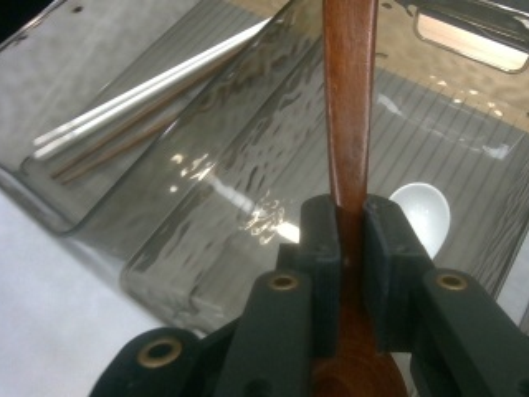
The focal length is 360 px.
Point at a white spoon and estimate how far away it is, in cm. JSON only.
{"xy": [419, 212], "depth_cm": 22.9}
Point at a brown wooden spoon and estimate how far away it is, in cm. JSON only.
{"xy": [349, 106], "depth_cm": 8.0}
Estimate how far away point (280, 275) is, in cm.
7.0
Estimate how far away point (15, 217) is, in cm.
27.7
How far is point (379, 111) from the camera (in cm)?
28.7
